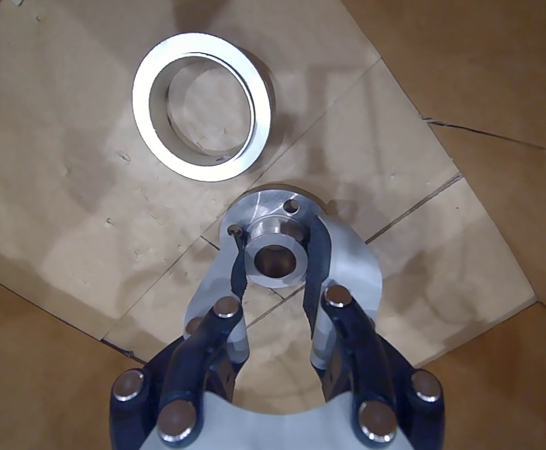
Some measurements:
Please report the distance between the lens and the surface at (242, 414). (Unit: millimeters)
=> 61 mm
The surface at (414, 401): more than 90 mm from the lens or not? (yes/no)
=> no
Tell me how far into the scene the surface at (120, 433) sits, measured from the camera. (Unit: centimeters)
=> 6.6 cm
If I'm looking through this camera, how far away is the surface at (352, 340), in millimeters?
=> 75 mm
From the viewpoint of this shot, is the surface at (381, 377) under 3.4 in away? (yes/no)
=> yes
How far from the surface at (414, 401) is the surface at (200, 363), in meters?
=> 0.056 m
